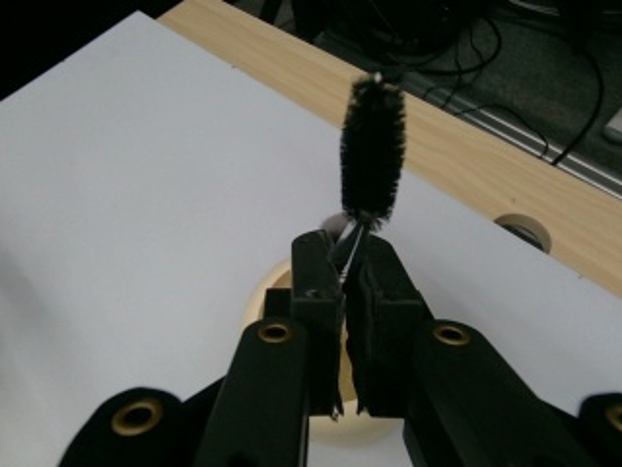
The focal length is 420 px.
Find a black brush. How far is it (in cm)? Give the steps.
Pixel: (372, 150)
Opposite edges: (364, 245), (378, 73)
Apparent span = sqrt((378 - 364)^2 + (245 - 73)^2) = 173 px
Real span: about 3.7 cm
Distance from the camera = focal length * real span / apparent span = 420 * 3.7 / 173 = 9.0 cm
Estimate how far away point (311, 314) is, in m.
0.079
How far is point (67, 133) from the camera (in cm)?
46.6
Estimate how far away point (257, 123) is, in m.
0.428
